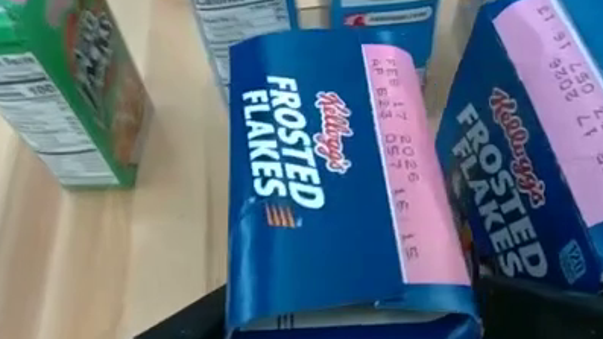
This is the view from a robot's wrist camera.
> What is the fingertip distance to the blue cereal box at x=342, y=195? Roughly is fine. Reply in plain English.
The blue cereal box at x=342, y=195 is located 0.04 m from the end effector's fingertips.
